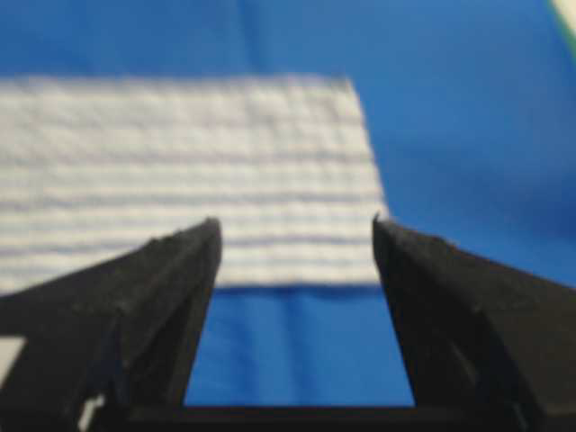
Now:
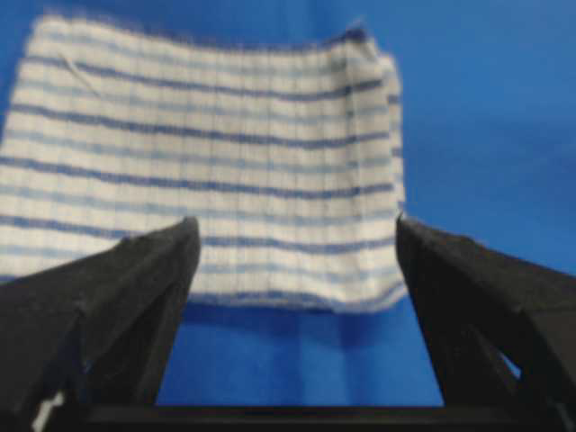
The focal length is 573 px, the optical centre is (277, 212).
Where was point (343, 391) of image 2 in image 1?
[283, 365]
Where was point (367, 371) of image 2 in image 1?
[303, 349]
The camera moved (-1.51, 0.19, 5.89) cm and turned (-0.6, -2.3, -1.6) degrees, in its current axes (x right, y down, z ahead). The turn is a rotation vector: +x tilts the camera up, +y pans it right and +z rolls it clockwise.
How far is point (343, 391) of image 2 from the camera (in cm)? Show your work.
In image 1: (283, 365)
Lens distortion: small
With the camera's turn undone = (283, 365) rotated by (0.6, 2.3, 1.6) degrees = (302, 359)
Shift in x = 302 - 343 = -41 px
Pixels from centre = 302 - 277 = 25 px
Depth = (focal length · move right - pixels from centre · move ahead) / shift = (573 · (-1.51) - 25 · 5.89) / (-41) = (-865.23 - 147.25) / (-41) = -1012.48 / (-41) = 24.7 cm
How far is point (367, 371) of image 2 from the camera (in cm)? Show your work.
In image 1: (303, 349)
Lens distortion: small
With the camera's turn undone = (303, 349) rotated by (0.6, 2.3, 1.6) degrees = (322, 344)
Shift in x = 322 - 367 = -45 px
Pixels from centre = 322 - 277 = 45 px
Depth = (focal length · move right - pixels from centre · move ahead) / shift = (573 · (-1.51) - 45 · 5.89) / (-45) = (-865.23 - 265.05) / (-45) = -1130.28 / (-45) = 25.1 cm
